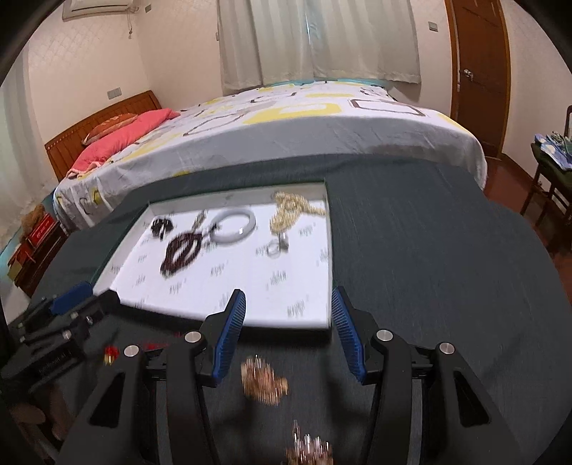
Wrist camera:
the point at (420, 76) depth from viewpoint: 46 in
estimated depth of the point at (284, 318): 8 in
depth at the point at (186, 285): 9 in
